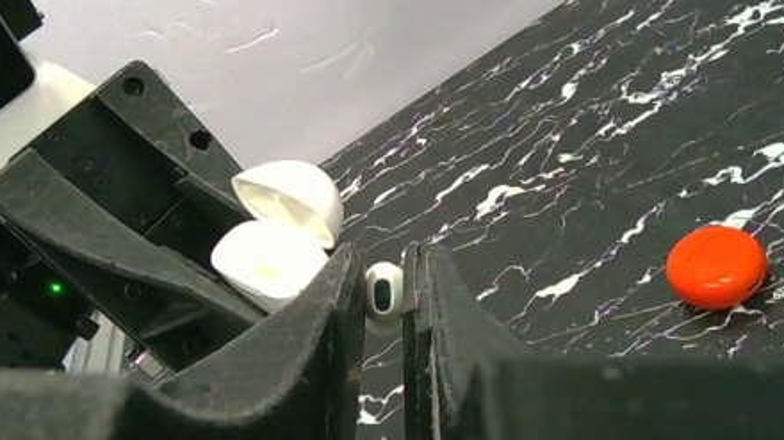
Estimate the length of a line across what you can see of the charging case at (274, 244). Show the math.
Real span ≈ 4.4 cm
Edge pixels: (258, 305), (298, 160)
Apparent span = √((298 - 258)² + (305 - 160)²) = 150 px
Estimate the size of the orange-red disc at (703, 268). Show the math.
Real span ≈ 4.8 cm
Edge pixels: (667, 268), (767, 268)
Apparent span = 767 - 667 = 100 px
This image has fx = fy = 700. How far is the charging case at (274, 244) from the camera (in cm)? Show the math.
Distance from the camera = focal length · real span / apparent span = 700 · 4.4 / 150 = 20.5 cm
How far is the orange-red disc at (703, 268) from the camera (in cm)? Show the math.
Distance from the camera = focal length · real span / apparent span = 700 · 4.8 / 100 = 33.6 cm
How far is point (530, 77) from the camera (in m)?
0.675
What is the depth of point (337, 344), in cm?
9.2
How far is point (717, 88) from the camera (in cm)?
51.1
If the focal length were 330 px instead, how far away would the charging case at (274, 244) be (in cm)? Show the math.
Distance from the camera = focal length · real span / apparent span = 330 · 4.4 / 150 = 9.7 cm
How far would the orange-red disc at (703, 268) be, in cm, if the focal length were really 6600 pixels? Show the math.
Distance from the camera = focal length · real span / apparent span = 6600 · 4.8 / 100 = 316.8 cm
